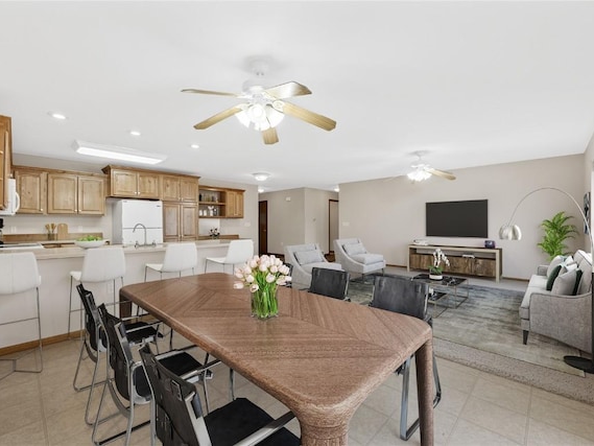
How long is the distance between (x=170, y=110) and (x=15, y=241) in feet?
13.0

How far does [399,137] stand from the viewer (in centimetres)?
418

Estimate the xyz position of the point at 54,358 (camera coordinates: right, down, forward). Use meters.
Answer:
(-2.29, 1.28, 2.62)

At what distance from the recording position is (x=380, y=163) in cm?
594

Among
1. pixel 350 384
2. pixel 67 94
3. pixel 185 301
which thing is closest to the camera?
pixel 350 384

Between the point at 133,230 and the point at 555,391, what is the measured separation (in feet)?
19.5

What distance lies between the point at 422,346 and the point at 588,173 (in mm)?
5377

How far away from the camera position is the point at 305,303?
2.00 meters

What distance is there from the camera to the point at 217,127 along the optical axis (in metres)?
3.62

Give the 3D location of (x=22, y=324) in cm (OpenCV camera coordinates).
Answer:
(-276, 101, 276)

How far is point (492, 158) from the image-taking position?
5689 millimetres

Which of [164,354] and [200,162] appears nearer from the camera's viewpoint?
[164,354]

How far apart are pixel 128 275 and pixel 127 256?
0.24m

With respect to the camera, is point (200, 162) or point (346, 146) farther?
point (200, 162)

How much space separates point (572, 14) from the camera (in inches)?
70.4

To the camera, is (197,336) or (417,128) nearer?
(197,336)

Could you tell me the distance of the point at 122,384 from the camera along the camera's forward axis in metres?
1.46

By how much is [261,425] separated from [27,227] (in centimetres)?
571

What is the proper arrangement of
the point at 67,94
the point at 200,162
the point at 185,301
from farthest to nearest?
1. the point at 200,162
2. the point at 67,94
3. the point at 185,301

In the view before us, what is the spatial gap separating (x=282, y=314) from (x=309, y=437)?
832 mm

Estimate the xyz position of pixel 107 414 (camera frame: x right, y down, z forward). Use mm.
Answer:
(-1281, 1284, 1883)

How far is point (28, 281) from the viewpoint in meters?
2.42

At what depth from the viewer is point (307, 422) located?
3.03 feet
